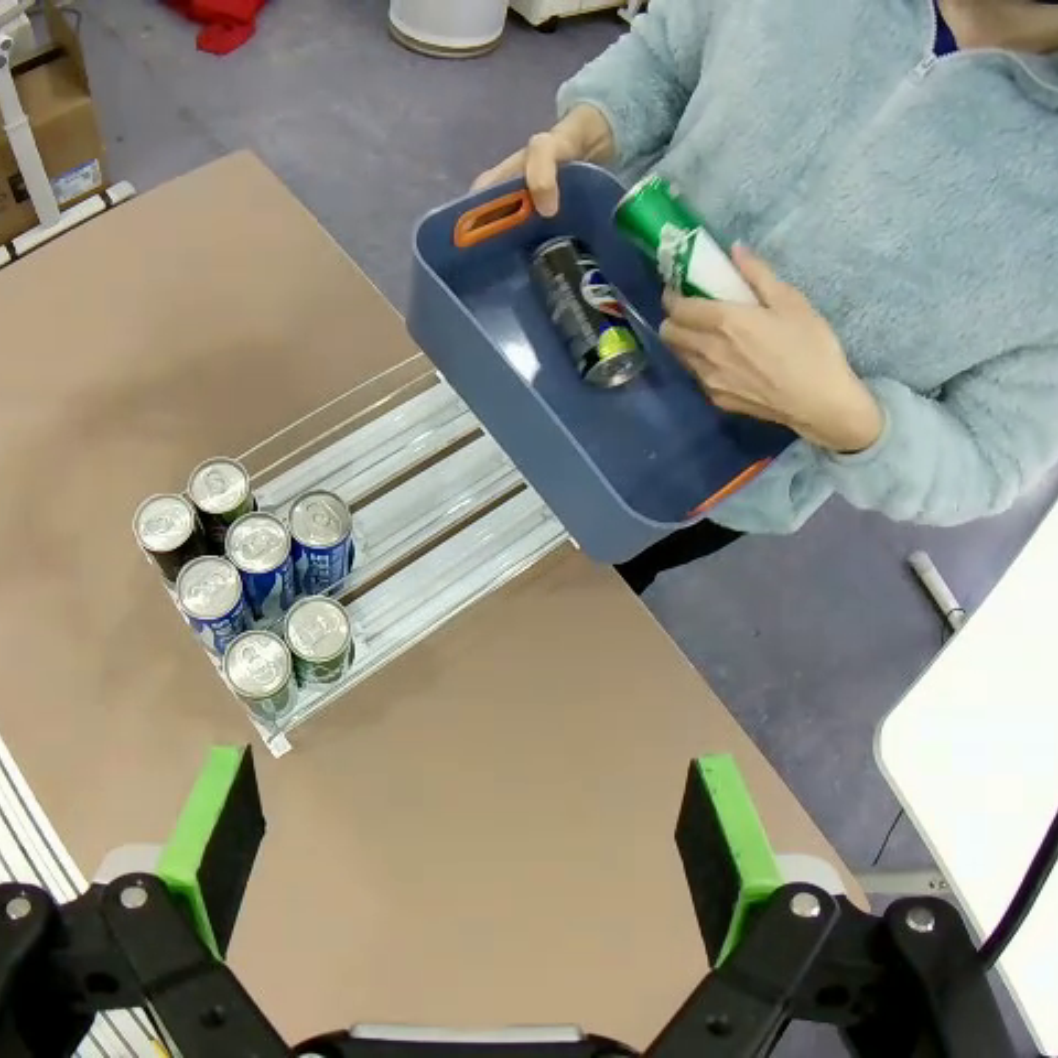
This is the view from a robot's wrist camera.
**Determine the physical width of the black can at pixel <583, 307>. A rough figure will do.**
52 millimeters.

